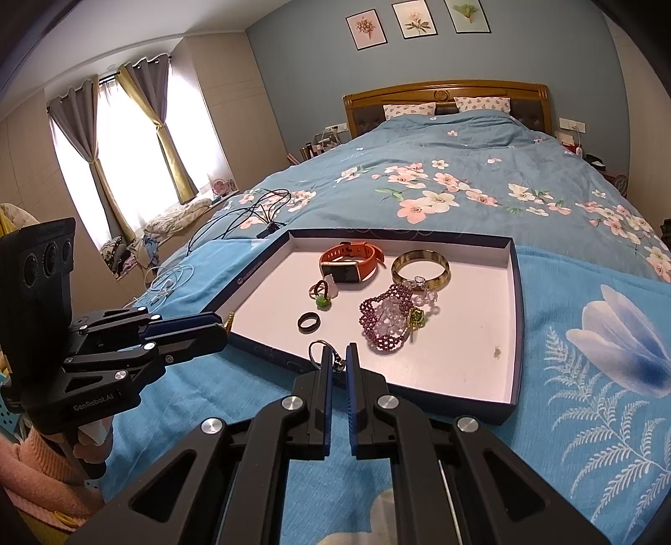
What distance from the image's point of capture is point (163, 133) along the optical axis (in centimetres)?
170.5

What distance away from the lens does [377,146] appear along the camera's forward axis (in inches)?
53.18

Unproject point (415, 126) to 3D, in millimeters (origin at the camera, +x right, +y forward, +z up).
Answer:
(548, 1475, 1146)

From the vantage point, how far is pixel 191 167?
2102 millimetres

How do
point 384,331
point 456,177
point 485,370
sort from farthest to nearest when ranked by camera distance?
point 456,177, point 384,331, point 485,370

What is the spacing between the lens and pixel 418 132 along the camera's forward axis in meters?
1.390

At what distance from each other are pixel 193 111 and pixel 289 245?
2639 mm

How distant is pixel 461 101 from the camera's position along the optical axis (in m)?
1.363

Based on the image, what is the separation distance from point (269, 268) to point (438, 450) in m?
0.314

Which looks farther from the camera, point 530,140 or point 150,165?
point 150,165

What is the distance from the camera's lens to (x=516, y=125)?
3.637ft

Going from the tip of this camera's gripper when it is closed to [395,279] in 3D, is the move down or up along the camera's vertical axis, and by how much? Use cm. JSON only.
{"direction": "up", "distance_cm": 4.8}

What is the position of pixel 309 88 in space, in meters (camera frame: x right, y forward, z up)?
(-0.274, 2.007, 2.040)

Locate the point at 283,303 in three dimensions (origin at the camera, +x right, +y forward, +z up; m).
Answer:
(-0.059, 0.285, -0.014)

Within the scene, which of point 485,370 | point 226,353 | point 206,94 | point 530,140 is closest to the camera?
point 485,370

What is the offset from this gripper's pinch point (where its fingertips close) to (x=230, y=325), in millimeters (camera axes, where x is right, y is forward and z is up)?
(-73, 33, 13)

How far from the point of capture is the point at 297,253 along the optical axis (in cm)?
36.8

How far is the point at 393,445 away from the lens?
0.066 meters

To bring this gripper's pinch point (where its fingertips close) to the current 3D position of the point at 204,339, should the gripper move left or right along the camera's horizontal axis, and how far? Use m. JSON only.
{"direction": "left", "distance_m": 0.081}

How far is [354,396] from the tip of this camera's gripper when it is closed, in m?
0.046

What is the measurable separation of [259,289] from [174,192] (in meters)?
2.542

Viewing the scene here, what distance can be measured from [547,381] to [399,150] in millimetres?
1007

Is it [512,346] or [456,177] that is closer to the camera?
[512,346]

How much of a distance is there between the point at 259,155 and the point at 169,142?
1.004 metres

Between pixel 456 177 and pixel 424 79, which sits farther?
pixel 424 79

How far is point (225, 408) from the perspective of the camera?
191mm

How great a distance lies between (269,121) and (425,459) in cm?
311.5
